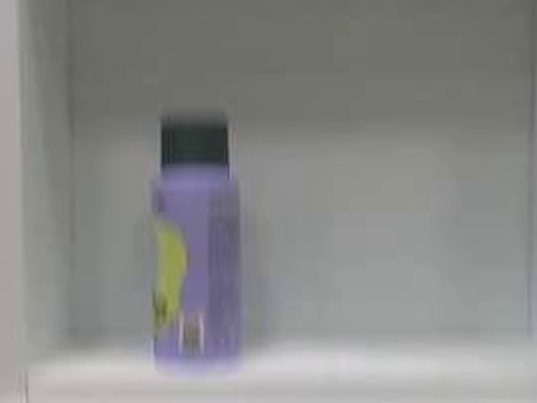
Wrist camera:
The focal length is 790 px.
Wider than 6 cm? I mean the black cap seen at (194, 138).
Answer:
No
Say the depth of the black cap seen at (194, 138). Roughly is fine.
Answer:
About 39 cm.
